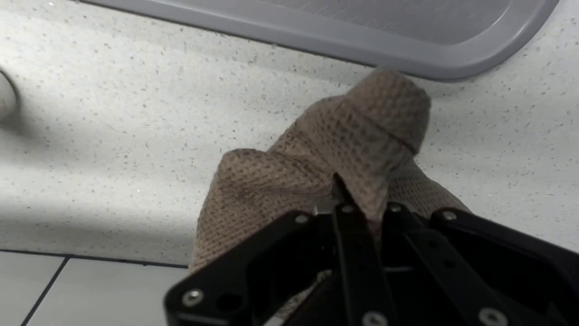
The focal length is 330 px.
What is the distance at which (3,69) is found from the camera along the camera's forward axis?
0.808 ft

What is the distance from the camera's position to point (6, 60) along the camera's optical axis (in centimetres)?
24.2

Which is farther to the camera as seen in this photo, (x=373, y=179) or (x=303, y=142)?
(x=303, y=142)

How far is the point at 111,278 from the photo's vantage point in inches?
14.10

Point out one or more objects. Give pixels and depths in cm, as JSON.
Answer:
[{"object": "worktop", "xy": [149, 113], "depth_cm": 27.0}, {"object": "tiled wall", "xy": [109, 294], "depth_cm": 34.3}, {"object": "tray", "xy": [312, 33], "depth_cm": 22.2}]

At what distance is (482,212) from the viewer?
342 mm

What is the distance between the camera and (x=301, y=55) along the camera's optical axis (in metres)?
0.24

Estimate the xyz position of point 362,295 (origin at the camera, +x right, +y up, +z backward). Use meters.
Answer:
(0.016, -0.031, -0.076)

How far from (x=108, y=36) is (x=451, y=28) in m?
0.24

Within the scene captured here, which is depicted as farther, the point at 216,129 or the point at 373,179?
the point at 216,129

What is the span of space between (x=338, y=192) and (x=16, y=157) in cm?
30.5

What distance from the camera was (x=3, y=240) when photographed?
0.35m

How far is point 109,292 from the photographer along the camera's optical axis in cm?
34.5

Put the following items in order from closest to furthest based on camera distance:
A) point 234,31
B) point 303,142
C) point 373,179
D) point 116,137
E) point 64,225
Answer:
point 373,179, point 303,142, point 234,31, point 116,137, point 64,225

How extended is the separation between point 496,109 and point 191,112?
25.1cm

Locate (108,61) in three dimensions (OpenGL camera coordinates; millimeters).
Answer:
(-136, 72, -244)

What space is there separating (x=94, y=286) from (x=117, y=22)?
0.27 metres

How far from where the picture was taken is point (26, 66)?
24.5cm
